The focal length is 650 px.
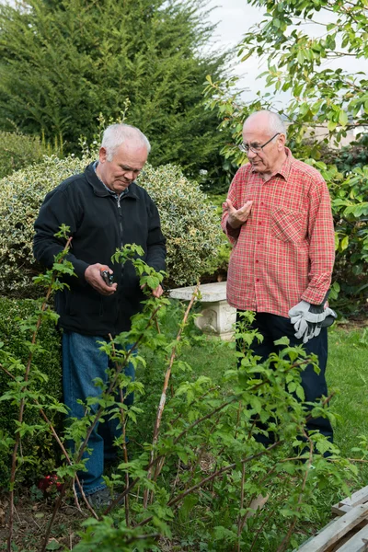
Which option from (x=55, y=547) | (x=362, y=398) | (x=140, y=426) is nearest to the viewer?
(x=55, y=547)

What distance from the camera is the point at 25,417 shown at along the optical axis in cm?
335

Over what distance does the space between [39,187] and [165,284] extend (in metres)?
1.82

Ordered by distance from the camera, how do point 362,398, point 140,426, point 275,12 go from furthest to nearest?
1. point 275,12
2. point 362,398
3. point 140,426

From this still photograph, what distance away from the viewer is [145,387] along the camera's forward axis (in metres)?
3.93

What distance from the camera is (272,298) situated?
3.50 metres

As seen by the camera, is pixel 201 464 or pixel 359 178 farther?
pixel 359 178

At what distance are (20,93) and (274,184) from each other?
6906 mm

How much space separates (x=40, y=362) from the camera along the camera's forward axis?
3.35 metres

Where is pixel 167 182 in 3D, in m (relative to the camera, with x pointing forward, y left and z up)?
(6.53, 0.16, 0.94)

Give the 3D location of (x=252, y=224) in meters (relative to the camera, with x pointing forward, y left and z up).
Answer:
(3.56, -0.38, 0.28)

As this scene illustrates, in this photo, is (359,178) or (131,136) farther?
(359,178)

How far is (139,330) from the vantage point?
7.28ft

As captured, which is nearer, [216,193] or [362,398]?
[362,398]

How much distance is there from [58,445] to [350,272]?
545 centimetres

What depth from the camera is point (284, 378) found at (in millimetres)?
2006

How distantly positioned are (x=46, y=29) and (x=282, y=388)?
8.48 metres

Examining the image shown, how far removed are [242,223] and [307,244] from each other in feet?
1.25

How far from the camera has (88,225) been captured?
3.24 m

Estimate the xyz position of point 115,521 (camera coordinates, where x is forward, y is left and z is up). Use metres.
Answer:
(3.08, 0.32, -1.16)

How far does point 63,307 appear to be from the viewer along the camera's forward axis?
333 centimetres

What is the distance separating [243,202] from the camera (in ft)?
11.9

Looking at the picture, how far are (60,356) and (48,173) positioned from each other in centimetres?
302
